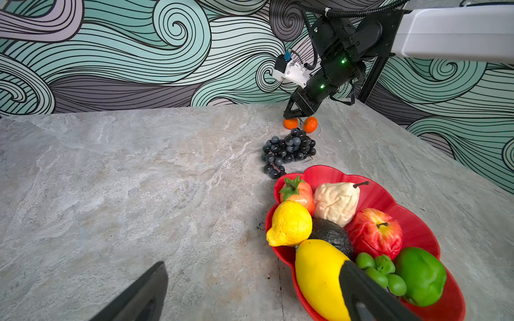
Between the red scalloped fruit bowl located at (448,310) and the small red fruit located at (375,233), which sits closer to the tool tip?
the small red fruit

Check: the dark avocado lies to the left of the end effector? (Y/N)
N

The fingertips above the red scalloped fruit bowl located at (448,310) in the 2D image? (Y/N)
Y

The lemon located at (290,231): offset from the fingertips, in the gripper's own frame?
right 4.4 centimeters, down 8.0 centimeters, forward 9.9 centimeters

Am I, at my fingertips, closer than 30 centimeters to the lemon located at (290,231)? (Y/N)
Y

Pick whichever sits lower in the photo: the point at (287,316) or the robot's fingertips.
the point at (287,316)

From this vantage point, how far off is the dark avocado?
approximately 24.7 centimeters

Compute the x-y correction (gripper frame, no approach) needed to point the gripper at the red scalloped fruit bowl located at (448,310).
right 22.5 centimeters, down 14.6 centimeters

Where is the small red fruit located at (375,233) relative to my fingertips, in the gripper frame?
right 16.5 centimeters, down 10.1 centimeters, forward 11.5 centimeters

